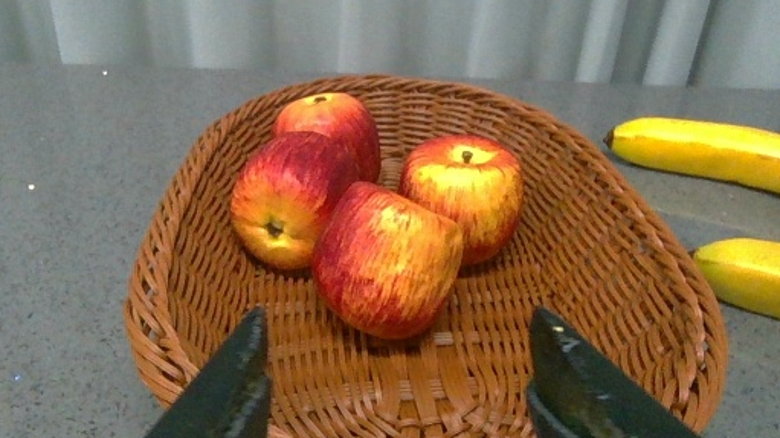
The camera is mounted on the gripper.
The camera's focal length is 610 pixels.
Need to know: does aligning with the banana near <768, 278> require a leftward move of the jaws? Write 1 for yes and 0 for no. 0
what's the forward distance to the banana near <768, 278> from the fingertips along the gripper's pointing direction Around 0.175m forward.
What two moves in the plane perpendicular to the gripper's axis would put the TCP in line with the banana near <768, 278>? Shift 0.222m right and 0.131m down.
